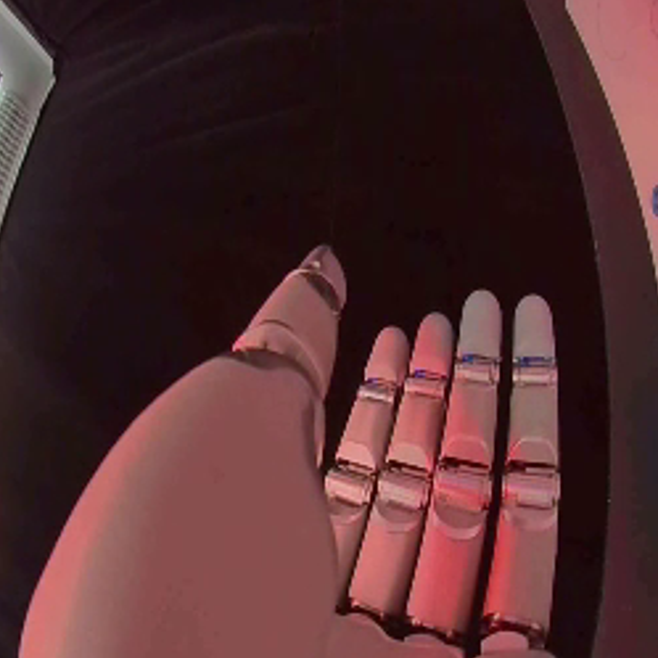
Prompt: How far does the camera sit from the spot at (x=9, y=149)? No need to be exact.
Response: 95 centimetres

Prompt: Estimate how far from the lens the spot at (x=299, y=64) is. No need to be exact.
Response: 80 centimetres

Prompt: Has the spot at (x=479, y=146) got more than 30 centimetres of space between it and the camera?
Response: Yep

Prompt: I want to know how far the spot at (x=122, y=85) is from the camera. No need to be exact.
Response: 93 centimetres

Prompt: Which one is less deep in the scene, the spot at (x=363, y=93) or the spot at (x=402, y=284)?
Response: The spot at (x=402, y=284)

Prompt: Please determine how far apart the spot at (x=479, y=146) and the spot at (x=59, y=331) are. No need to be exact.
Response: 102 centimetres

Prompt: Could you estimate how far the spot at (x=59, y=331) is from the camera? No need to be exact.
Response: 75 centimetres

